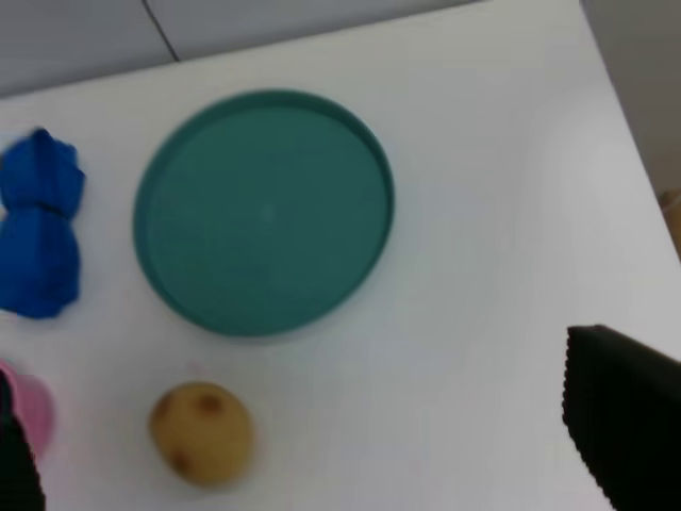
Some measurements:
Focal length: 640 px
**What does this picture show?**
A white tabletop holds a round green plate, a potato-like object, a tied blue cloth-like item and part of something pink, with dark gripper fingers at the edges.

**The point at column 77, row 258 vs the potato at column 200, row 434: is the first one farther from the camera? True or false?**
true

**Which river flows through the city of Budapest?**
The Danube flows through Budapest.

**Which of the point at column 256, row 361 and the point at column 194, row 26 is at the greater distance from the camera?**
the point at column 194, row 26

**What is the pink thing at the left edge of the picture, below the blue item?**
A partly hidden, rounded pink object

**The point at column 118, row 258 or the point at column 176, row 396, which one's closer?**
the point at column 176, row 396

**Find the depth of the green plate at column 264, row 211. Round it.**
54 centimeters

